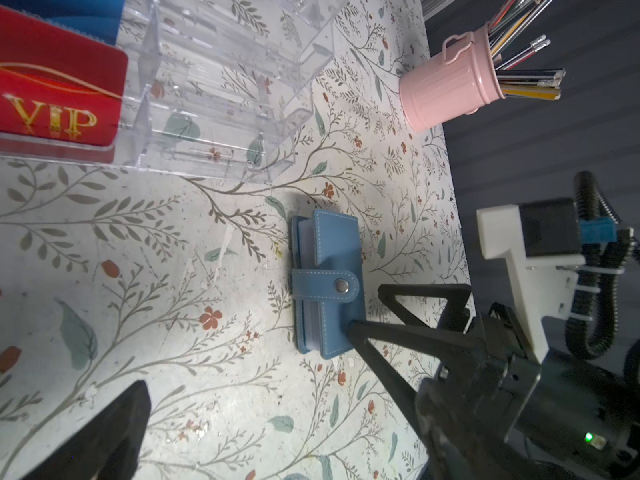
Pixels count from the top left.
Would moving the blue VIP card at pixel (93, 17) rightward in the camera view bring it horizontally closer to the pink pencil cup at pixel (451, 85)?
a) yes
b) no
a
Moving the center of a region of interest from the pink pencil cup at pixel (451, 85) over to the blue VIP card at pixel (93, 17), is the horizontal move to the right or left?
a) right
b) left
b
